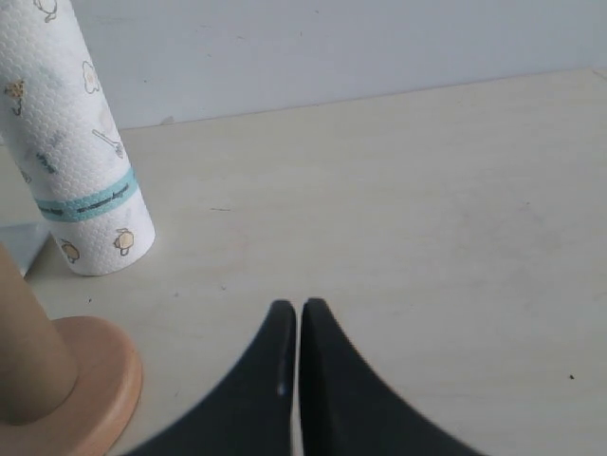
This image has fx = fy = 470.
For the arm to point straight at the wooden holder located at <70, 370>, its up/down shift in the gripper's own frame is 13.4 cm down.
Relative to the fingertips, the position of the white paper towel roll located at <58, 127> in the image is higher.
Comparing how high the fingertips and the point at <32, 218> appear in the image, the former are lower.
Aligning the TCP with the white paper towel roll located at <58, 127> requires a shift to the left.
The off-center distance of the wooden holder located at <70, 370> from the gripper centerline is 14.8 cm left.
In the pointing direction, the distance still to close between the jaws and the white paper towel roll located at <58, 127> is 25.5 cm.
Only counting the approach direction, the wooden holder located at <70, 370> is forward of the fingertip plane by 15.1 cm.
